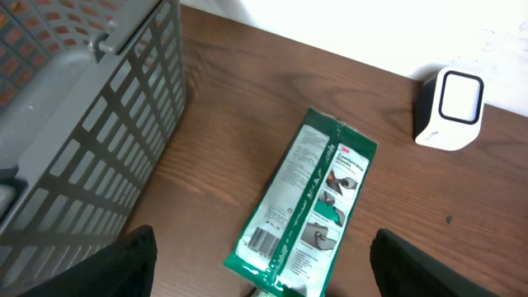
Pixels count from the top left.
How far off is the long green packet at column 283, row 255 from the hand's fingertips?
28.9 cm
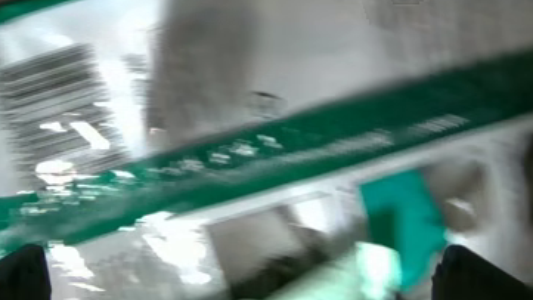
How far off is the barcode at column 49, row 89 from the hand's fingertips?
8.0 cm
